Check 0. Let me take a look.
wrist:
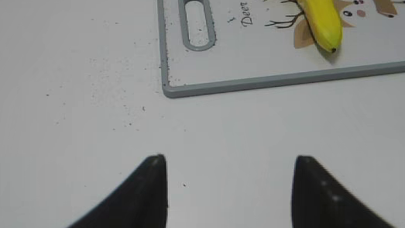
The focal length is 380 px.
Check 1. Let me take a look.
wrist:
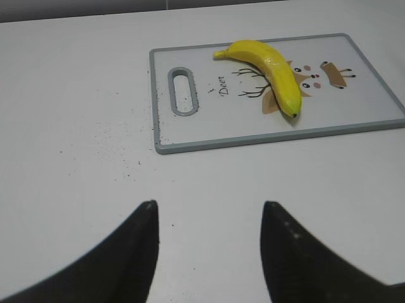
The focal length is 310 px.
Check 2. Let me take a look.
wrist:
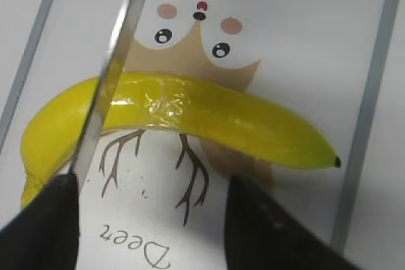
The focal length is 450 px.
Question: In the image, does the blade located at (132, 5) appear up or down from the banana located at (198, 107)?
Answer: Up

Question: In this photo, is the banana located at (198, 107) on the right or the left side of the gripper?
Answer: Right

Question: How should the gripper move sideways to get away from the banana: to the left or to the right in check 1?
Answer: Left

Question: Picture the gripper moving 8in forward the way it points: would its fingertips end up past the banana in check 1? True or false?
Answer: False

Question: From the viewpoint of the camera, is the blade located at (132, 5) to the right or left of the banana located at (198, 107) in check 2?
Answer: Left

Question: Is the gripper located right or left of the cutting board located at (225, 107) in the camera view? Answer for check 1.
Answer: Left

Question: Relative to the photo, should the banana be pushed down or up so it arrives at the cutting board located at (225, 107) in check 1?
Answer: Down

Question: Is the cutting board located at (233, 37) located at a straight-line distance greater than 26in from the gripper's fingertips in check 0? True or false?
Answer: False

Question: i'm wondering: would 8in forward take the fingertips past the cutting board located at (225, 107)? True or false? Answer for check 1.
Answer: False

